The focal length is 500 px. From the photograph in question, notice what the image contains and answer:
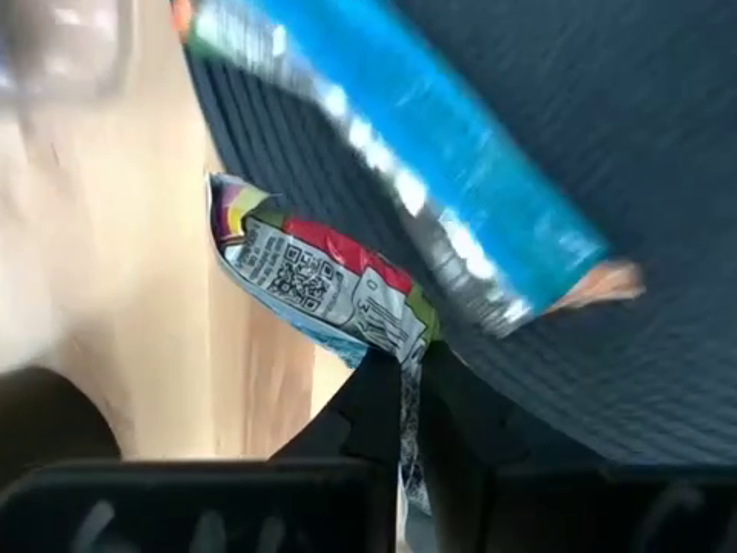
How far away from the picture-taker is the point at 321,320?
102 millimetres

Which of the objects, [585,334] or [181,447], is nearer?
[585,334]

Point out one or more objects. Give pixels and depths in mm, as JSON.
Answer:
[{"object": "multicoloured bar", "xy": [317, 284], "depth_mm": 103}]

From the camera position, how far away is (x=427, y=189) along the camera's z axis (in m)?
0.118

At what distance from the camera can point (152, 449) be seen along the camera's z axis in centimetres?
23.6

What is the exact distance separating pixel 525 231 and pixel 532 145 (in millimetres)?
25

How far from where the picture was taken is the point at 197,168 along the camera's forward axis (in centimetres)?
16.9

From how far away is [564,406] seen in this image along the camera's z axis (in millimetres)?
145

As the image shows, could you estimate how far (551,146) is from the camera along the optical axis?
123 mm

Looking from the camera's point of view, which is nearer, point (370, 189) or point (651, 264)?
point (651, 264)

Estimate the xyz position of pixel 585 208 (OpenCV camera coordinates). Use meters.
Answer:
(0.055, -0.017, 0.125)

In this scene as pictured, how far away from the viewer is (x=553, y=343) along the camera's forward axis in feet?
0.458

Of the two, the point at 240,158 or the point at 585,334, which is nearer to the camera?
the point at 585,334

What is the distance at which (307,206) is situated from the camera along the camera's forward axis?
0.508 feet

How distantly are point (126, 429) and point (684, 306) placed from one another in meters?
0.236

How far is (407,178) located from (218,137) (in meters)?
0.074

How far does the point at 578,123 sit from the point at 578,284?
39mm

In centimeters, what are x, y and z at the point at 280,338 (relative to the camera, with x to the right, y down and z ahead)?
(-3.2, 2.3, 18.1)
